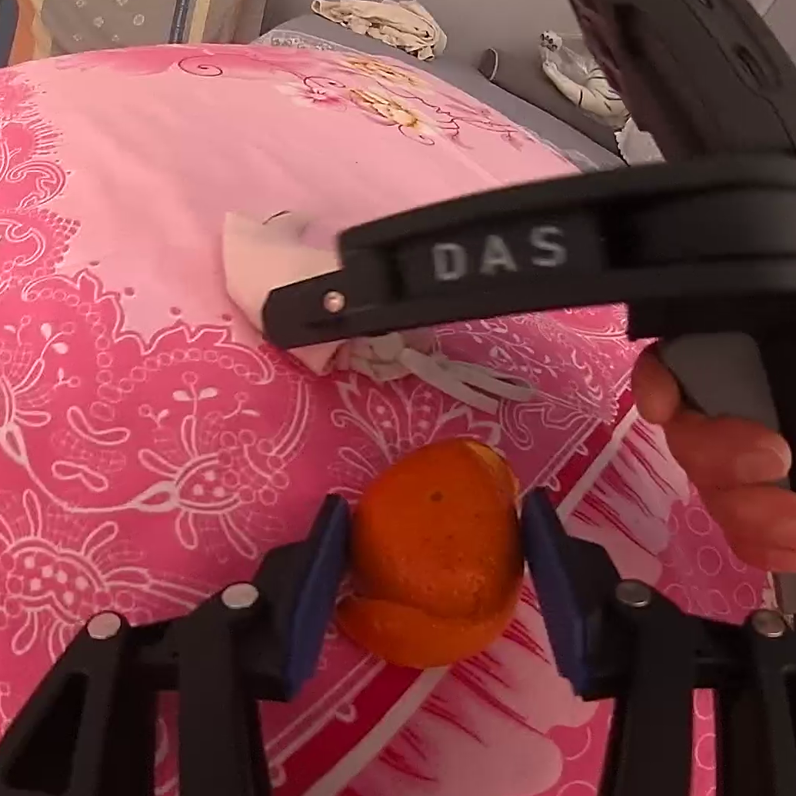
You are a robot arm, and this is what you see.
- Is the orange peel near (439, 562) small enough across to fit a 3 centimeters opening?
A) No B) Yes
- A
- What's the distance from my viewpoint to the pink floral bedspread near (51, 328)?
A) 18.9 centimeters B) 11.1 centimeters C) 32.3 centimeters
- B
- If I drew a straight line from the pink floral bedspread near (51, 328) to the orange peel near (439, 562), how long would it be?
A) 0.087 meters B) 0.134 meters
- B
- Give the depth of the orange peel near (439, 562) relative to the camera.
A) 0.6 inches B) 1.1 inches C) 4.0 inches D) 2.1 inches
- C
